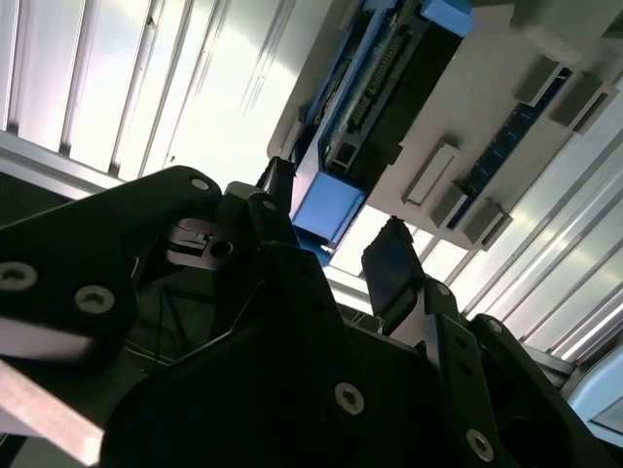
(1) Is the gap between the camera and the disk at [375, 98] smaller than 0.068 m? Write 1 for yes and 0 for no.
Solution: 0
(2) What's the 3D distance the fixture at [505, 88] to the point at [512, 80] in m?
Solution: roughly 0.007 m
(3) Depth to the fixture at [505, 88], please. (in m)
Solution: roughly 0.281 m
(4) Report the depth value at the point at [344, 174]. (in m)
Solution: roughly 0.156 m
(5) depth from camera for the point at [566, 194]
(in m)
Solution: roughly 0.332 m
